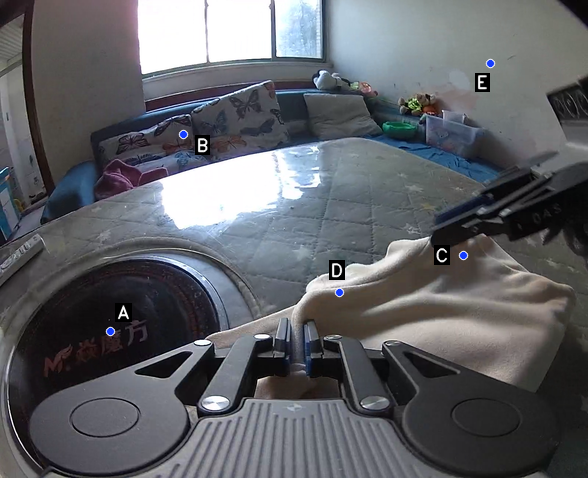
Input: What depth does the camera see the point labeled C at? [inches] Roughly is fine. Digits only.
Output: 8
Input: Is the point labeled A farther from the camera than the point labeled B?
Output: No.
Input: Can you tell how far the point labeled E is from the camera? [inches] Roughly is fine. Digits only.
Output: 46
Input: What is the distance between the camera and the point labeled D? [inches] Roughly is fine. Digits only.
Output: 7
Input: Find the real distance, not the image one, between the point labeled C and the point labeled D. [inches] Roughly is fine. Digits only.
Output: 5
